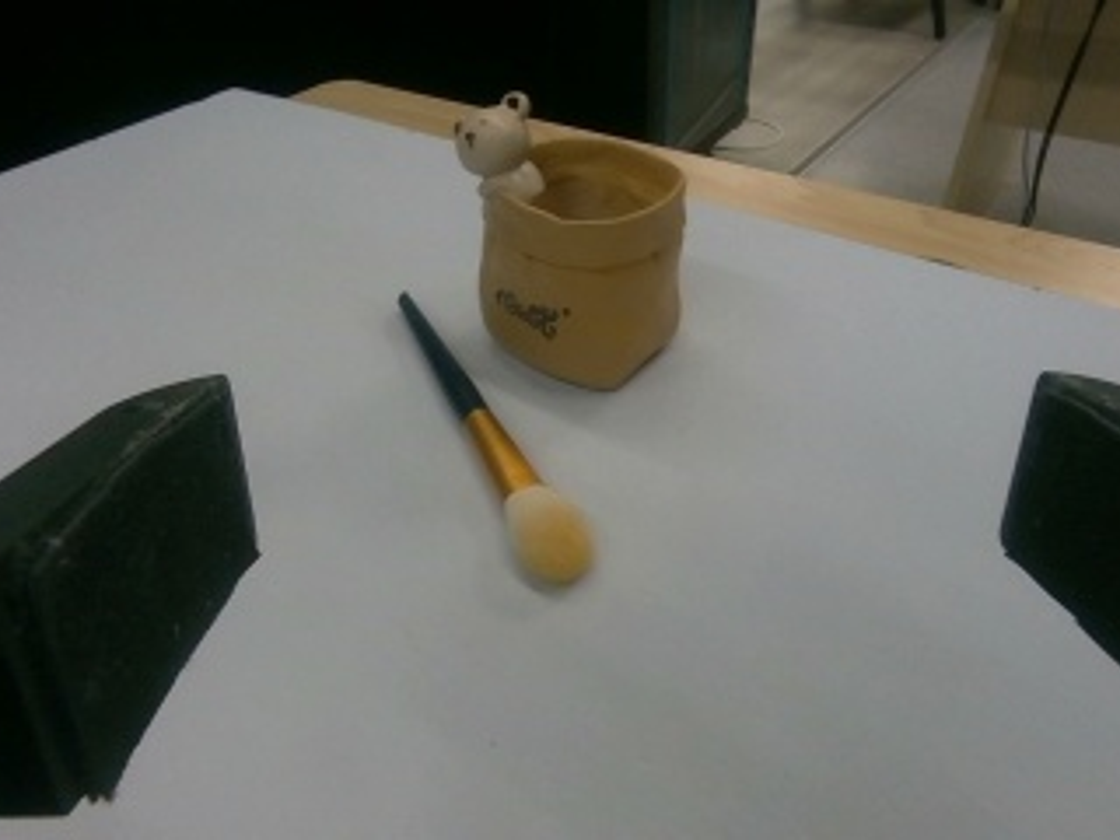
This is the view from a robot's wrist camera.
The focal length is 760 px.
Does the cup have a width larger than 0.2 m? Answer: nope
Depth to the cup, please. [m] Answer: Close to 0.279 m.
Work out how far the brush seen at (491, 442) is from the cup seen at (586, 288). [m] Answer: It's about 0.066 m.
